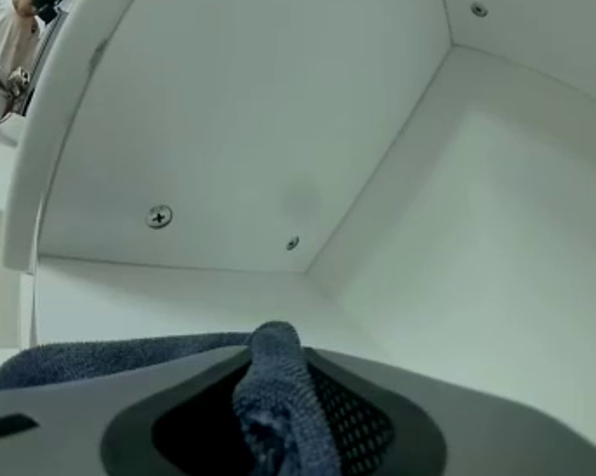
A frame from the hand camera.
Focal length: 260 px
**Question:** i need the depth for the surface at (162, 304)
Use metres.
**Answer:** Roughly 0.133 m.

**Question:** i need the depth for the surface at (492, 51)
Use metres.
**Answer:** Roughly 0.188 m.

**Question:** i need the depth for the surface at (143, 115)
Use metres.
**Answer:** Roughly 0.097 m.

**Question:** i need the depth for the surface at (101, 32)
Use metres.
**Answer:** Roughly 0.066 m.

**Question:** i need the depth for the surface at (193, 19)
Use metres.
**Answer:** Roughly 0.085 m.

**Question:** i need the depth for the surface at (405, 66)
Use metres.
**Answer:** Roughly 0.193 m.

